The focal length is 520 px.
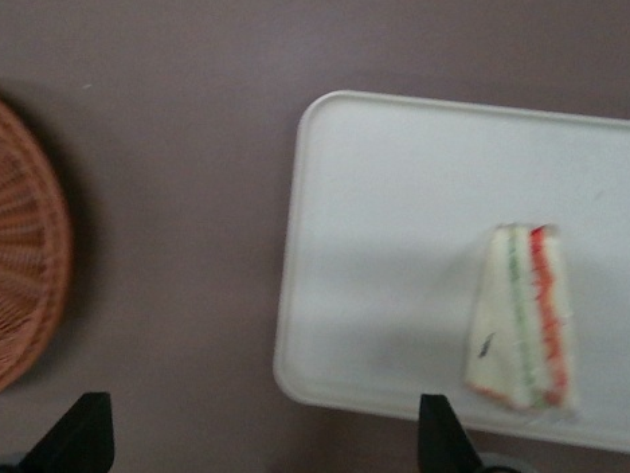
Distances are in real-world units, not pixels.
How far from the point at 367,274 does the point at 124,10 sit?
294 mm

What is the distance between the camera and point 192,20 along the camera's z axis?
0.416m

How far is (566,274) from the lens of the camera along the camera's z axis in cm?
42.1

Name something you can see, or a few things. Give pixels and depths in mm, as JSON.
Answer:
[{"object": "tray", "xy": [413, 253], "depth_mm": 429}, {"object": "sandwich", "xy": [523, 319], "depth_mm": 422}]

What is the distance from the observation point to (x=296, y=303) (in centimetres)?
44.6

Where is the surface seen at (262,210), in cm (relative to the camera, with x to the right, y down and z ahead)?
(-4.4, -2.2, 43.8)

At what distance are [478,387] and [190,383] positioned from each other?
0.254 meters

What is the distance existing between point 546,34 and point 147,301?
1.287ft

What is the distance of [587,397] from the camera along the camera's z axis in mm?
436

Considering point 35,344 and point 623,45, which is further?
point 35,344

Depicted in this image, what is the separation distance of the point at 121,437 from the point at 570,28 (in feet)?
1.703

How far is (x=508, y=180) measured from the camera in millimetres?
412

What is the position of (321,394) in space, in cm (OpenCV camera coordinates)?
(0.6, 13.8, 45.7)

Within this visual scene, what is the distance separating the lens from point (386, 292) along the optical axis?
1.434 feet

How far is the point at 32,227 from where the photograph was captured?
17.55 inches

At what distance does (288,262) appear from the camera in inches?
17.37
